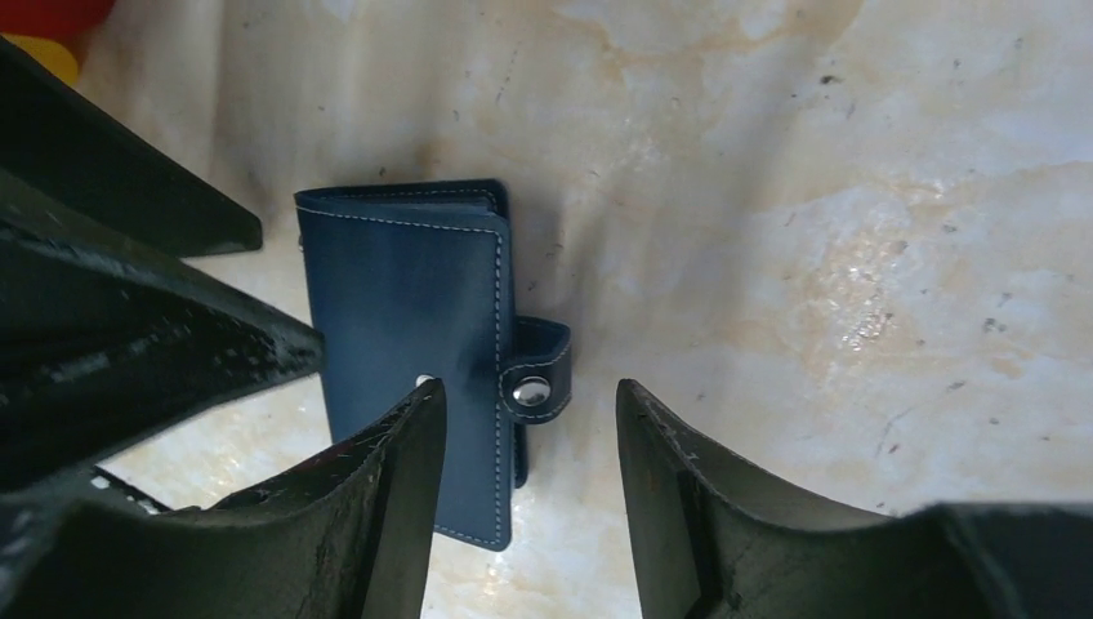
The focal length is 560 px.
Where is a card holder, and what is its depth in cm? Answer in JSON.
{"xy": [404, 244], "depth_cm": 15.2}
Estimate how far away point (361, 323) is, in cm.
16.9
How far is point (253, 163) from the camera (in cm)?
19.3
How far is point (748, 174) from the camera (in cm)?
14.5
